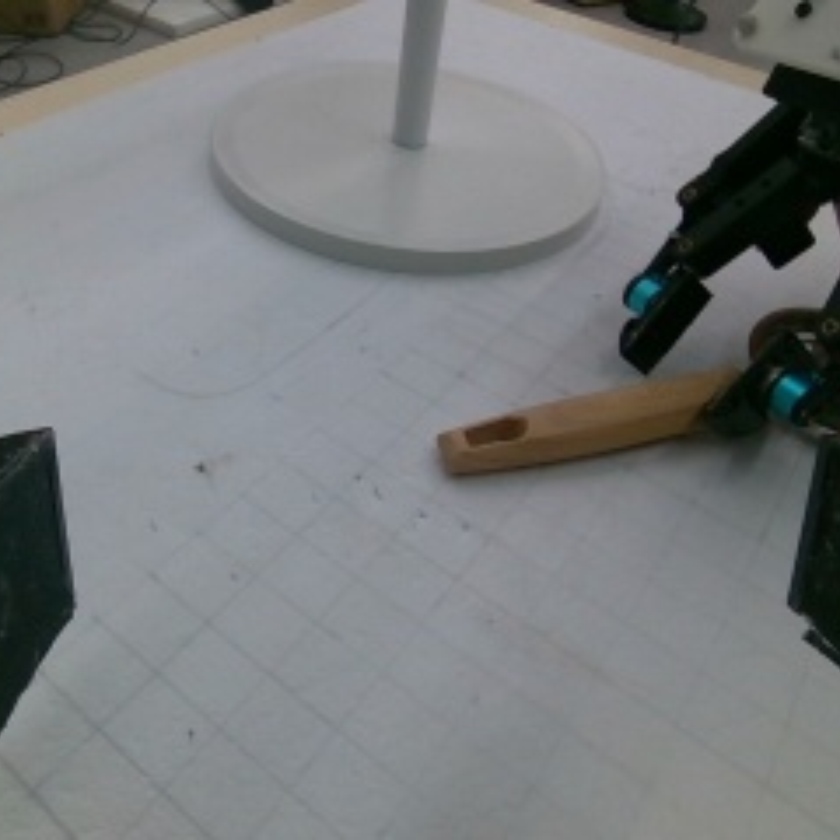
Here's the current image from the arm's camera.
The wooden handle measures 2.0 cm across.
